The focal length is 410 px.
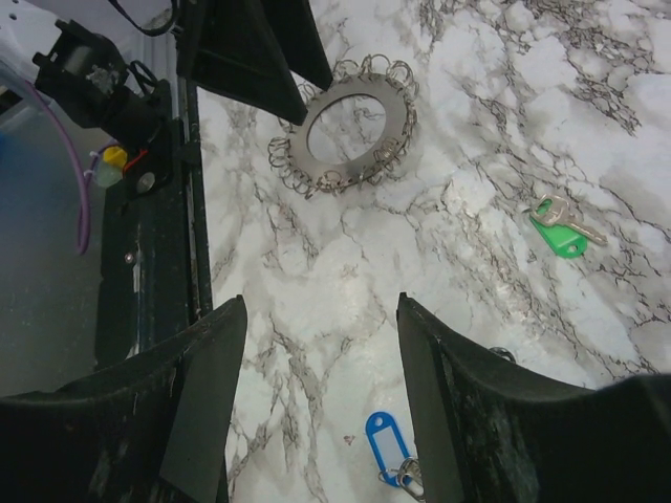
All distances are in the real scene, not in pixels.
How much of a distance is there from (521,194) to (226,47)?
0.234 m

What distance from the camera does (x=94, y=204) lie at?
549mm

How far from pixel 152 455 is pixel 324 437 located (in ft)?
0.820

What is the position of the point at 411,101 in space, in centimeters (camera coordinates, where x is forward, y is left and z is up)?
(39.3, -7.0, 14.6)

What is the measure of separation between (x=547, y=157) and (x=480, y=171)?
0.164 feet

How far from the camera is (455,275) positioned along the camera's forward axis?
0.310m

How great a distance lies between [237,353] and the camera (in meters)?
0.135

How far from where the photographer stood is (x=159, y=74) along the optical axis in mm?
621

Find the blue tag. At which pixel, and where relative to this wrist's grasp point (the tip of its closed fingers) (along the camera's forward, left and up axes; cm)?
(387, 441), offset (13.2, -4.0, -10.9)

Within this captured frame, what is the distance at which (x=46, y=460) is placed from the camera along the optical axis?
2.05 inches

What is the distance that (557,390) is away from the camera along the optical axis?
67 mm

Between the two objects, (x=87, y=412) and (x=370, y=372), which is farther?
(x=370, y=372)

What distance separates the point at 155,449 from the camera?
2.96 inches

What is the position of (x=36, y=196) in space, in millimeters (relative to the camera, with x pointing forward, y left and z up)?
(628, 466, 88)

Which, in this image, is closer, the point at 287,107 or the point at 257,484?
the point at 287,107

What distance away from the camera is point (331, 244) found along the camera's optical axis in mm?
367

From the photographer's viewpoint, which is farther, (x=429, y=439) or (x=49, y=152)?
(x=49, y=152)

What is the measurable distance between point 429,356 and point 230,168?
1.357 feet
